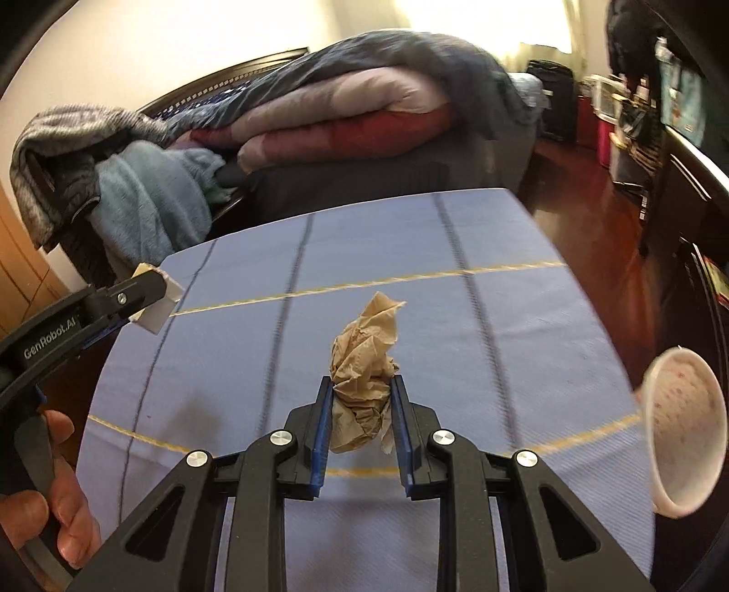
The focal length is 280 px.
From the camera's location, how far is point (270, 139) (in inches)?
20.88

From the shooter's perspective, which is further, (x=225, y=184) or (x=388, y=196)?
(x=225, y=184)

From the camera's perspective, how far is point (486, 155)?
0.390 m

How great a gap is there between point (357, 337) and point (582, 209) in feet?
5.122

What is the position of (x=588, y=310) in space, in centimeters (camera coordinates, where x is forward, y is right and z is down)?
(17.7, 19.2, -0.2)

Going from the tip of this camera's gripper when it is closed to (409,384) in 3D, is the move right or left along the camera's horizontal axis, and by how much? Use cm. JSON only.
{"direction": "right", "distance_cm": 3.2}

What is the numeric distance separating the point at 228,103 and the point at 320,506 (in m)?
0.864

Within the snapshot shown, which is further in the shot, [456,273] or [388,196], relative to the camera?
[388,196]

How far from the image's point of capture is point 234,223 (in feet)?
2.295

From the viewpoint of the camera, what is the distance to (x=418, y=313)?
0.712 ft

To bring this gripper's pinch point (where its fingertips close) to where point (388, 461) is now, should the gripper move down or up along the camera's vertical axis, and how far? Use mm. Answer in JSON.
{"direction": "down", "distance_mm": 53}

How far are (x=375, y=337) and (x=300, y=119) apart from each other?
21.37 inches

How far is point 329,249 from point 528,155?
1.310m

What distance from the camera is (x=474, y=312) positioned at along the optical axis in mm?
205

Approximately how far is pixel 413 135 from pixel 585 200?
140.1cm

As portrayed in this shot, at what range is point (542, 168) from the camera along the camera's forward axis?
1.327 metres

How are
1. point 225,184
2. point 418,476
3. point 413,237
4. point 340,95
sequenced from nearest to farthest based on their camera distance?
point 418,476, point 413,237, point 340,95, point 225,184

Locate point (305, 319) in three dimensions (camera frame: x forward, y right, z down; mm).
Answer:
(240, -47, 6)

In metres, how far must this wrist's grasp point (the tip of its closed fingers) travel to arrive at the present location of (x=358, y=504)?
0.077

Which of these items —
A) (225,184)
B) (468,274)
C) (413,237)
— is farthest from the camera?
(225,184)

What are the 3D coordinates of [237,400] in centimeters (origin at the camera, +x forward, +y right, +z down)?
(20.1, -9.8, 7.0)

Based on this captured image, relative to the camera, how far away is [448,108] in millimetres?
335

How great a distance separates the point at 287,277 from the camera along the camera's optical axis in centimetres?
28.5

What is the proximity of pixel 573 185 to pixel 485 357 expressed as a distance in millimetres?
1728

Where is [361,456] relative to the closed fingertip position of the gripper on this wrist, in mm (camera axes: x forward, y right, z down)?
(27, 0, 52)

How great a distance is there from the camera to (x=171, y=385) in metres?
0.225

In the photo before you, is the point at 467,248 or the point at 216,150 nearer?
the point at 467,248
